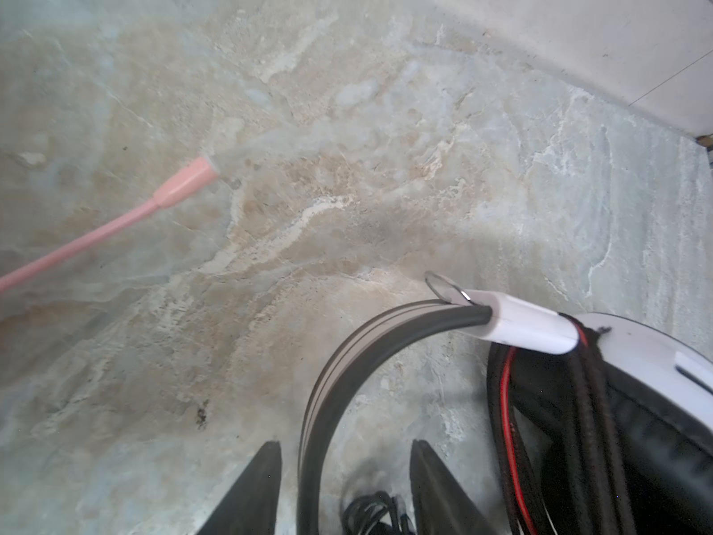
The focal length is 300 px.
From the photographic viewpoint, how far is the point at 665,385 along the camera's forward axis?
11.4 cm

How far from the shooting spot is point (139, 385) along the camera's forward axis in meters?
0.124

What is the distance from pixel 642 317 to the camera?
0.262 meters

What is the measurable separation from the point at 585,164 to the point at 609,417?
9.62 inches

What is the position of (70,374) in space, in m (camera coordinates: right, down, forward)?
(-0.118, 0.041, 0.117)

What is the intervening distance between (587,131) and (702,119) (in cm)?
22.8

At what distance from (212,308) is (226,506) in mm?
90

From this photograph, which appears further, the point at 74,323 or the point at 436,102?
the point at 436,102

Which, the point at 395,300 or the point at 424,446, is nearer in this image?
the point at 424,446

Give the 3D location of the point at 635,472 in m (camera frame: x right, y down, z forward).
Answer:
(0.108, 0.074, 0.115)

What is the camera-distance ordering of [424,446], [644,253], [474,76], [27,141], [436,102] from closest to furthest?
[424,446] < [27,141] < [436,102] < [474,76] < [644,253]

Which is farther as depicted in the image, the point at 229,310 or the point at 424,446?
the point at 229,310

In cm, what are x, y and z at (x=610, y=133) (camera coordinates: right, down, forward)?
(24.5, -12.0, 30.6)

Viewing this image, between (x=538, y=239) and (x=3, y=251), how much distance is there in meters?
0.310

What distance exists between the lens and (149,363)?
128 mm

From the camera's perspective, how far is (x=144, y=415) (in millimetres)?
123

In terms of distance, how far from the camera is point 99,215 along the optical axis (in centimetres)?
13.4

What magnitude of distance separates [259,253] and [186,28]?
0.415ft

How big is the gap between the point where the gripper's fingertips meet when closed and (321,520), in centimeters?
7.5

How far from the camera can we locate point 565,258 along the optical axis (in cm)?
24.2

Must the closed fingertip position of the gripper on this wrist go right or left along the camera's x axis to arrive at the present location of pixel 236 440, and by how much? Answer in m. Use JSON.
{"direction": "left", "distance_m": 0.052}

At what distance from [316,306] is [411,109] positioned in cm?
15.0

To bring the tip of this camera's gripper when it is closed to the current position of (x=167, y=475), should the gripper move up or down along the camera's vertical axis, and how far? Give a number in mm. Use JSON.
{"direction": "down", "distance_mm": 27}

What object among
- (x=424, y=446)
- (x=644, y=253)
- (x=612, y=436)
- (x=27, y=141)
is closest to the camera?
(x=424, y=446)

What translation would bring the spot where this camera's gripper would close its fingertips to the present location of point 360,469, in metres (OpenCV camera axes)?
(0.006, 0.042, 0.059)

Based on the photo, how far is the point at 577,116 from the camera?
11.50 inches

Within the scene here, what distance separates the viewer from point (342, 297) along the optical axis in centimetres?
16.7
